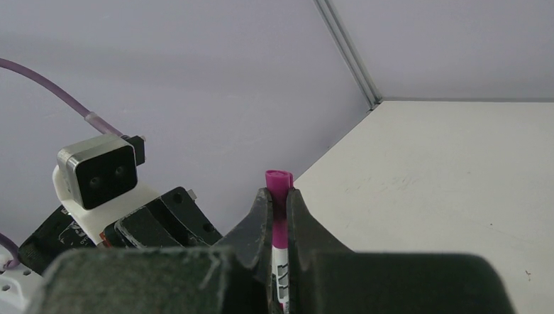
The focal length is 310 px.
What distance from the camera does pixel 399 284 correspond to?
32 mm

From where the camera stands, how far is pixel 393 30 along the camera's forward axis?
654 mm

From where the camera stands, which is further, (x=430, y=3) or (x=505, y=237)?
(x=430, y=3)

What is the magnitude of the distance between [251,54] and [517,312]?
2.171 feet

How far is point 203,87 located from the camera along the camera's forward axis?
0.702 m

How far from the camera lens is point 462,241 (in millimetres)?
369

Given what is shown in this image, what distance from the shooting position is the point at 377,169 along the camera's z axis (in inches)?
23.08

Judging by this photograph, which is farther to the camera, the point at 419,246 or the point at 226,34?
the point at 226,34

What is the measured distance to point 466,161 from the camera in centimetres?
46.9

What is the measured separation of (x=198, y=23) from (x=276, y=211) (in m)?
0.662

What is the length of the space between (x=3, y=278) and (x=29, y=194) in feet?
1.272

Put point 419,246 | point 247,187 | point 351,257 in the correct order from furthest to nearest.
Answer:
point 247,187, point 419,246, point 351,257

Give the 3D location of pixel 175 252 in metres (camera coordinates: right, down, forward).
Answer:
(-0.012, 0.011, 0.036)

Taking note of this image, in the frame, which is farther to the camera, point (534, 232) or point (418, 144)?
point (418, 144)

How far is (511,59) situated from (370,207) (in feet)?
1.108

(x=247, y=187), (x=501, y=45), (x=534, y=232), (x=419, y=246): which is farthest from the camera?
(x=247, y=187)

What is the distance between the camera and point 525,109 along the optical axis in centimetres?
48.3

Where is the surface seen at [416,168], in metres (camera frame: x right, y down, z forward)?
(0.241, 0.020, 0.523)

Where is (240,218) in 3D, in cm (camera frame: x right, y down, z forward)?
(-9.6, 16.0, 80.2)

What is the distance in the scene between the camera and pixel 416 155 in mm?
549

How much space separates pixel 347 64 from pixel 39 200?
0.778 metres

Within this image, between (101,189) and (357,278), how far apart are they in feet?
0.717

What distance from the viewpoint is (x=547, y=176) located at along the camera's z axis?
0.371 m
